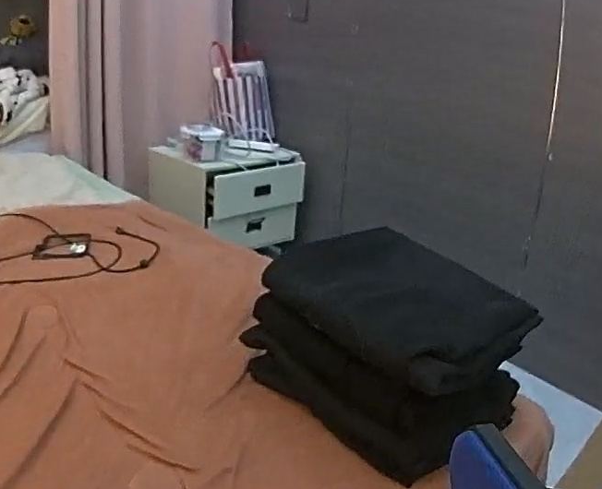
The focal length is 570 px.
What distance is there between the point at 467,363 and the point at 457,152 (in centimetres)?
114.8

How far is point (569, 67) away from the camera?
4.299ft

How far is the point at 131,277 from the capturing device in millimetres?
914

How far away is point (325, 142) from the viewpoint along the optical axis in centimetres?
193.4

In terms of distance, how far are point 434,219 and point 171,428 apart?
4.152 ft

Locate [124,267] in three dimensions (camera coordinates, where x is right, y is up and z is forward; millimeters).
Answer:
(-297, -38, 942)

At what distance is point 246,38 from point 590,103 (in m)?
1.28

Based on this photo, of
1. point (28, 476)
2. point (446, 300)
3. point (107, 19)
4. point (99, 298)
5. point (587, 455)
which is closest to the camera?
point (28, 476)

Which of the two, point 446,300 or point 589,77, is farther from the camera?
point 589,77

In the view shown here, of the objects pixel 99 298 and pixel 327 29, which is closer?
pixel 99 298

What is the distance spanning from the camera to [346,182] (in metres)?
1.91

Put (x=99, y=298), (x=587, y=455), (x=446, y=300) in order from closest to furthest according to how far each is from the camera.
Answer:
(x=446, y=300)
(x=99, y=298)
(x=587, y=455)

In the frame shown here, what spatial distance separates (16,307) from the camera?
78.6cm

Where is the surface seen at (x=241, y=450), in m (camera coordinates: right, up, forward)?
(-0.058, -0.216, 0.577)

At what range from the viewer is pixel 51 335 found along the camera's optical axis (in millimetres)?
735

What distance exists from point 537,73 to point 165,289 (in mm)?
1106

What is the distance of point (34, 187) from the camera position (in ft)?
4.30

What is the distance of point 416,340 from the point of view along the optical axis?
1.825 feet

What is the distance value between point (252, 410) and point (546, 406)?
43.49 inches

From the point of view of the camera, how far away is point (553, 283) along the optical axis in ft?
4.82

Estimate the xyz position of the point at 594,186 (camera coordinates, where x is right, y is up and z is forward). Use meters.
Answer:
(0.756, 0.147, 1.332)

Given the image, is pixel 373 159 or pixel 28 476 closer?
pixel 28 476

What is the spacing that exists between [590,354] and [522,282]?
0.28m
